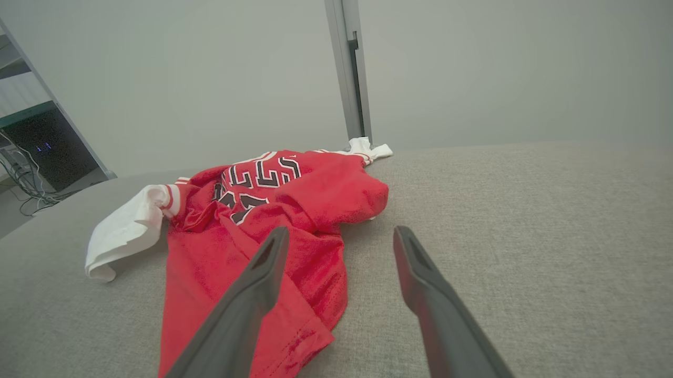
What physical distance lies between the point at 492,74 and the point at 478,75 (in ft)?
0.087

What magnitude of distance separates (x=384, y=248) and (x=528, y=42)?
56.7 centimetres

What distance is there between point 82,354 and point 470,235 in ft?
0.994

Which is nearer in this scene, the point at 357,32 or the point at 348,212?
the point at 348,212

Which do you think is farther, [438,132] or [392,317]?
[438,132]

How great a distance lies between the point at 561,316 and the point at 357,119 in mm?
609

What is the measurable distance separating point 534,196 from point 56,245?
0.545 meters

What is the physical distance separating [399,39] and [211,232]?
1.788 ft

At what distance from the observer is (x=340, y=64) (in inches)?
23.49

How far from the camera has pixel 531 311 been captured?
0.487ft

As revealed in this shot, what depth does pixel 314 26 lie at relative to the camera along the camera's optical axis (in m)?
0.560

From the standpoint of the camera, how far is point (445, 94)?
58.1cm

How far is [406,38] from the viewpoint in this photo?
53.4cm

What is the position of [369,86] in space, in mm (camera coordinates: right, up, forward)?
(79, 292, 609)

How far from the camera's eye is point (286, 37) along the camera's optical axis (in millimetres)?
583

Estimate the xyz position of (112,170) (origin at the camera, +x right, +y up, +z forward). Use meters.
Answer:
(-0.865, 0.157, 0.987)

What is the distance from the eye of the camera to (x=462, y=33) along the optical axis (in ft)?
1.658

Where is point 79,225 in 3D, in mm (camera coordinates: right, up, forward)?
(-362, -21, 355)

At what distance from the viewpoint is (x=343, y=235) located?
0.222 m

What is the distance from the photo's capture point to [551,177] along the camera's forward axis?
252mm

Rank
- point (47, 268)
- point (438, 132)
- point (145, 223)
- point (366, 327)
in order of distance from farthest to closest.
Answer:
point (438, 132) → point (47, 268) → point (145, 223) → point (366, 327)

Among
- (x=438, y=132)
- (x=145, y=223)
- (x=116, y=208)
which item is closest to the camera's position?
(x=145, y=223)

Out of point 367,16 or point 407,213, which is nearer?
point 407,213
